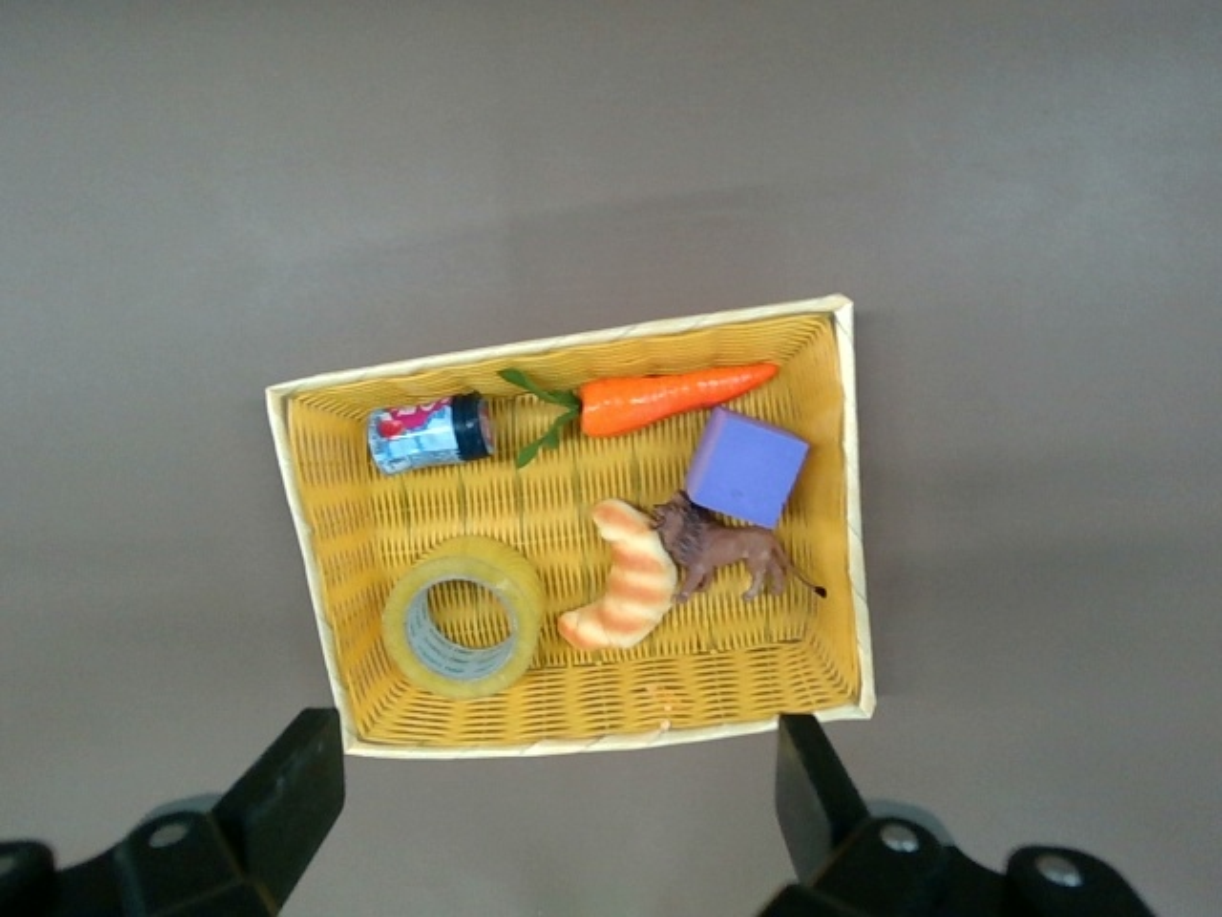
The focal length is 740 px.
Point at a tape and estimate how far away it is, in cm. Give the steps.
Pixel: (455, 669)
Opposite edges: (410, 677), (528, 560)
Apparent size = sqrt((528 - 410)**2 + (677 - 560)**2) = 166 px
True size ~ 12.2 cm
Distance from the camera = focal length * true size / apparent size = 740 * 12.2 / 166 = 54.4 cm
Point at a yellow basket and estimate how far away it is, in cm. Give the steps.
Pixel: (728, 663)
Opposite edges: (311, 583), (859, 505)
Apparent size = sqrt((859 - 311)**2 + (583 - 505)**2) = 554 px
True size ~ 38.3 cm
Distance from the camera = focal length * true size / apparent size = 740 * 38.3 / 554 = 51.2 cm
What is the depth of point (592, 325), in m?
0.540
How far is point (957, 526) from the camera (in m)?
0.548
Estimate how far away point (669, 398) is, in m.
0.517
